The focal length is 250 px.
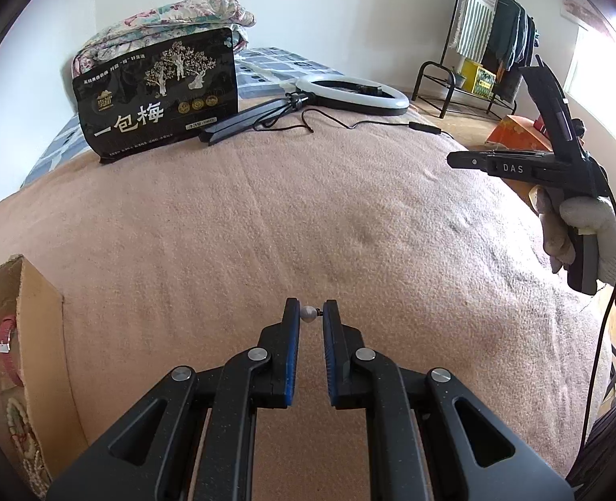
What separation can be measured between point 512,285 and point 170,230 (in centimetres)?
34.5

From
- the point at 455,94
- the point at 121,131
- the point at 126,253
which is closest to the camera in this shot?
the point at 126,253

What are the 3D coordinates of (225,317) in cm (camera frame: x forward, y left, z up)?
(15.8, 5.6, -4.6)

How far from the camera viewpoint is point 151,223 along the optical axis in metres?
0.20

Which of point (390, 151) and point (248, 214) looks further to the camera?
point (390, 151)

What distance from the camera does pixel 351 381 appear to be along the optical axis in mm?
67

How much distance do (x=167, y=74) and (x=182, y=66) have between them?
0.072 feet

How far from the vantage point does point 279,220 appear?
0.22 meters

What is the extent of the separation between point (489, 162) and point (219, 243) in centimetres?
23.7

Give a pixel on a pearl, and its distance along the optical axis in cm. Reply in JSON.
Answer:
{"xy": [308, 313], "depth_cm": 13.3}

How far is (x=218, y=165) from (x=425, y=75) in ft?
6.11

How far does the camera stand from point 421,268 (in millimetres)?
196

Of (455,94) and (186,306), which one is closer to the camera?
(186,306)

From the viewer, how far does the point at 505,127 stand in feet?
3.33

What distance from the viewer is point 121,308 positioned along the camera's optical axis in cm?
14.8

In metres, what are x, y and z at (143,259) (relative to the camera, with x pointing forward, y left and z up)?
(0.177, 0.141, -0.009)

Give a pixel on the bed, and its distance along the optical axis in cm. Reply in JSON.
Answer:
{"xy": [268, 215], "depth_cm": 21.8}

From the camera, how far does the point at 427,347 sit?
6.09 inches

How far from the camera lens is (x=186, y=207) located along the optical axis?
0.22 metres
